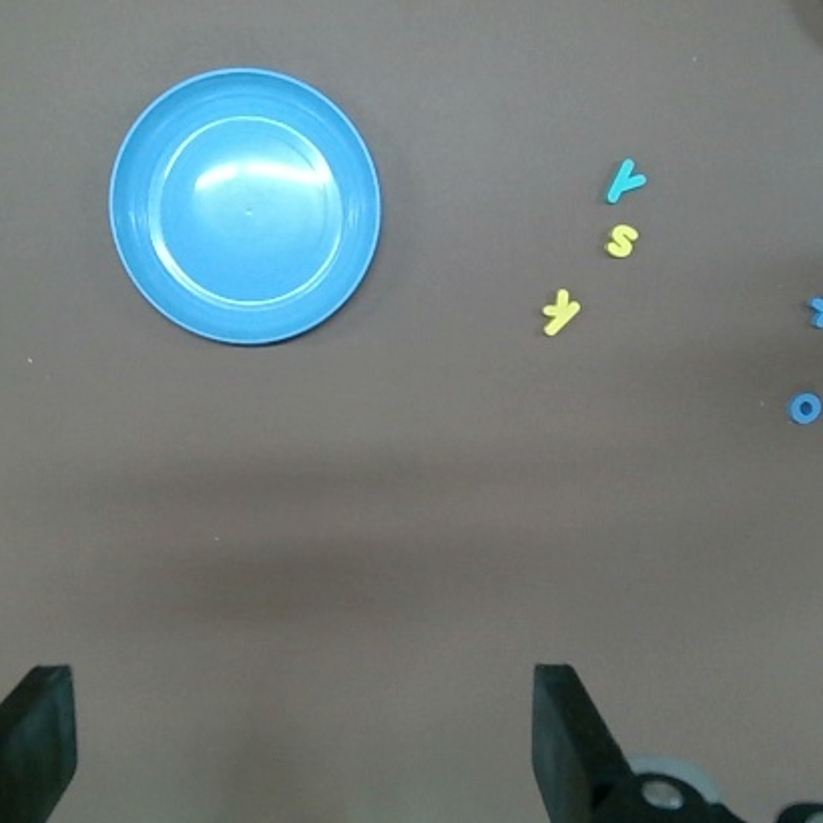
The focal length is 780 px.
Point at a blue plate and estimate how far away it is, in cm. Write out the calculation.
Location: (243, 193)
Edges: (148, 108), (342, 303)
Size in pixels = √((342 − 148)² + (303 − 108)²) = 275 px
Actual size ≈ 19.9 cm
Depth = focal length × actual size ÷ size in pixels = 780 × 19.9 ÷ 275 = 56.4 cm
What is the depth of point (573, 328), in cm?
61.9
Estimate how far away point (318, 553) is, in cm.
63.8
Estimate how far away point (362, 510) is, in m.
0.635
